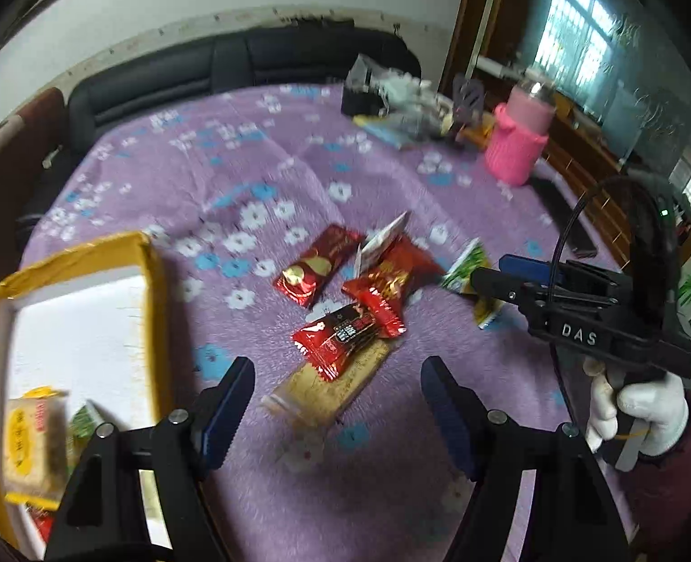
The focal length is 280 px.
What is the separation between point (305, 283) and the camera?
19.6 centimetres

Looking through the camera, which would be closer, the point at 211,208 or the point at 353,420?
the point at 353,420

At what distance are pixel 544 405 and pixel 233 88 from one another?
1.36 metres

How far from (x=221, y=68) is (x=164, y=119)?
810 mm

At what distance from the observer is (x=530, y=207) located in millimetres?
315

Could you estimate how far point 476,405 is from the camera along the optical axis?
70 millimetres

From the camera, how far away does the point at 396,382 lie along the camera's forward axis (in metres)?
0.17

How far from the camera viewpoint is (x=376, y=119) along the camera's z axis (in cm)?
37.9

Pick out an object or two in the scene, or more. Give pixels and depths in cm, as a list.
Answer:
- black box [362,103]: 37.1 cm
- yellow-rimmed white tray [152,281]: 14.8 cm
- tan wafer bar [329,385]: 15.7 cm

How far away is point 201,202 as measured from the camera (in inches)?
9.66

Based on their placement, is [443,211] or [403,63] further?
[403,63]

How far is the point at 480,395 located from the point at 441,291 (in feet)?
0.29

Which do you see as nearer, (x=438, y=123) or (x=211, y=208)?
(x=211, y=208)

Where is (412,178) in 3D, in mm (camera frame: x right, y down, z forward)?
(73, -112, 282)

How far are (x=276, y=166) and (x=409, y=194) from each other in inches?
5.81

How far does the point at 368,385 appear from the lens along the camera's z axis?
0.17 metres

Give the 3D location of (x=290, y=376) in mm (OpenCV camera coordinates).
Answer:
(-33, 57, 158)

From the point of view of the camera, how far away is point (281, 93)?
16.18 inches
